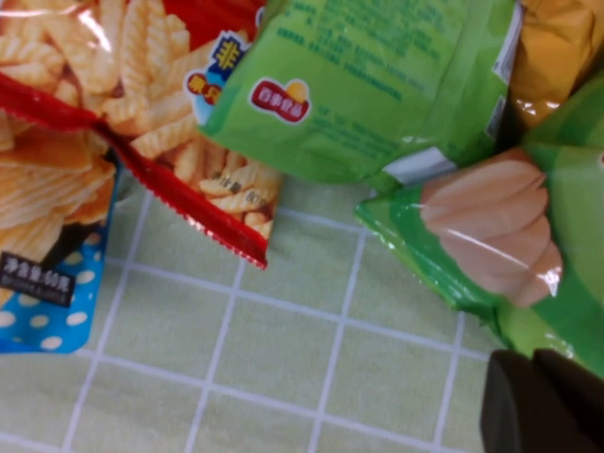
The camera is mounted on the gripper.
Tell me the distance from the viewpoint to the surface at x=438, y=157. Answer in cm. 20.0 cm
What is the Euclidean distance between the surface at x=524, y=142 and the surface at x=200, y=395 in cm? 16.0 cm
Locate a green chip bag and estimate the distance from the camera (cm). x=377, y=85, 17.2 cm
